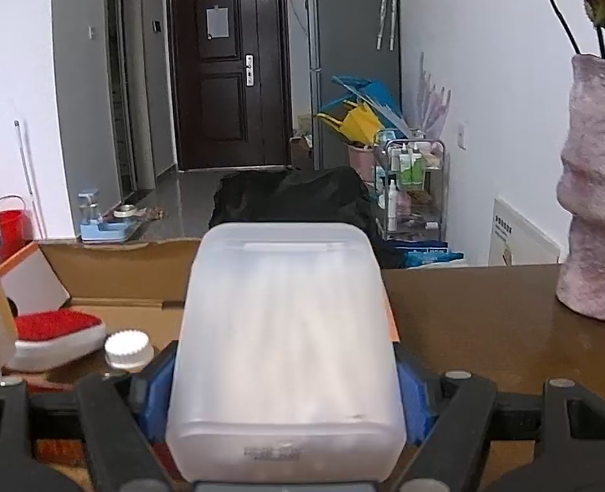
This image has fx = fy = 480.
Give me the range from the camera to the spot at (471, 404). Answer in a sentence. Relative to the camera, the spot at (471, 404) sits at a depth of 8.4 cm.
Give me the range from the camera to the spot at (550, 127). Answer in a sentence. Relative to the camera, the spot at (550, 127) sits at a depth of 102.1 cm.
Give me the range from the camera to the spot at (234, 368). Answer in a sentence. Relative to the camera, the spot at (234, 368) sits at a depth of 11.6 cm.
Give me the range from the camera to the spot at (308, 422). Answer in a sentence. Relative to the camera, the spot at (308, 422) sits at a depth of 10.5 cm.
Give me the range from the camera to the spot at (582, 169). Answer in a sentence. Relative to the camera, the spot at (582, 169) sits at a depth of 37.3 cm.
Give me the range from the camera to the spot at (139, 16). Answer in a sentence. Relative to the camera, the spot at (139, 16) sits at a depth of 363.3 cm.
